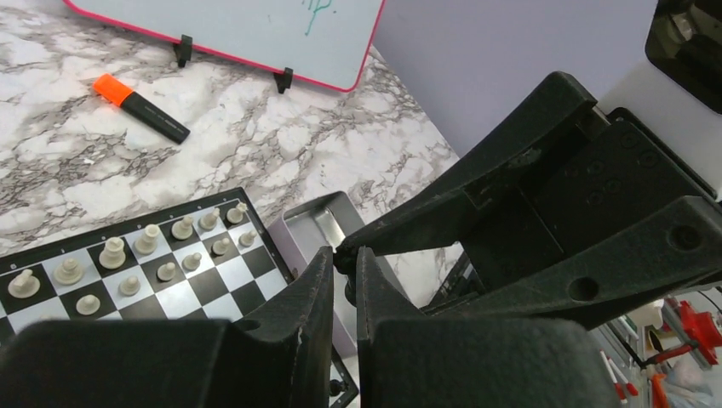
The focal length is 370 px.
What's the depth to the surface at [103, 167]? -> Approximately 38.0 centimeters.
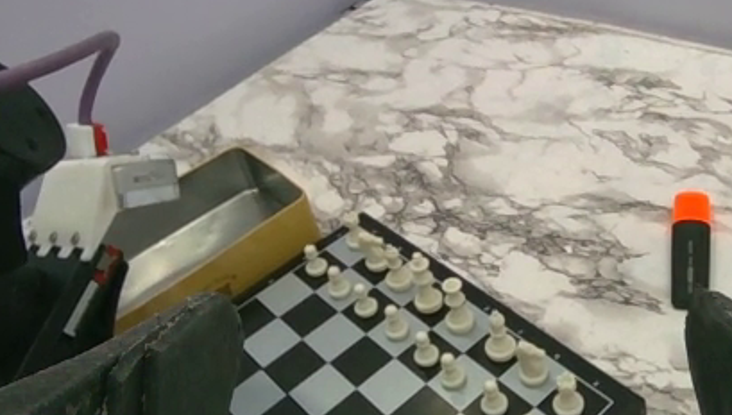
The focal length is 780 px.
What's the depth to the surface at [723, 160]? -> Approximately 59.5 centimeters.
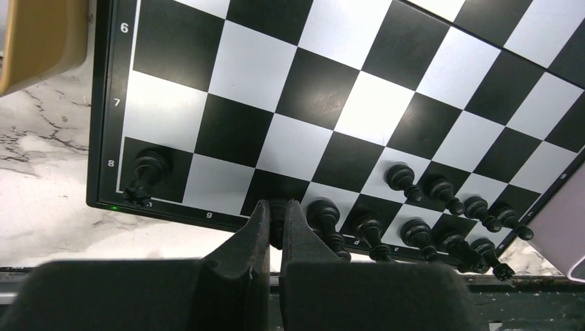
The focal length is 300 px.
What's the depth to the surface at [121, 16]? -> Approximately 11.4 centimeters.
